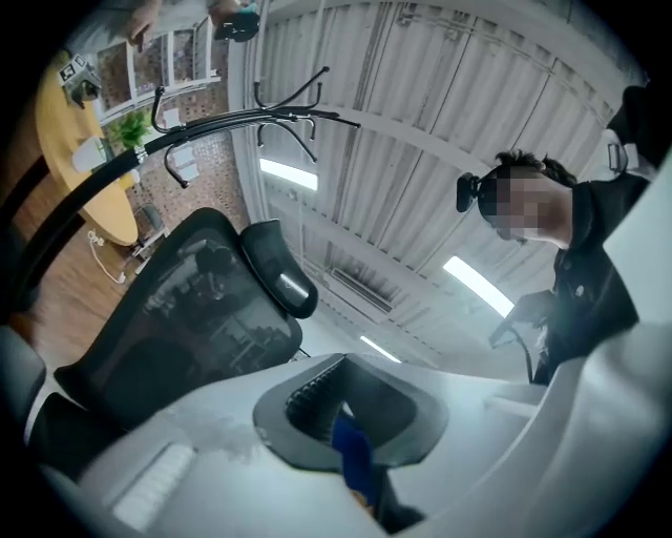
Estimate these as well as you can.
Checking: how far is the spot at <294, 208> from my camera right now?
about 2.65 m
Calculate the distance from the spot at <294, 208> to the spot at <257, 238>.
about 2.58 m
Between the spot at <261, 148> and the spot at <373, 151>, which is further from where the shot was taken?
the spot at <261, 148>
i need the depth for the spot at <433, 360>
about 2.99 m
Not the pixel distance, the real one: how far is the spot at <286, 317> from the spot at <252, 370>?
about 0.19 m
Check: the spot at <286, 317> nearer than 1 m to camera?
yes
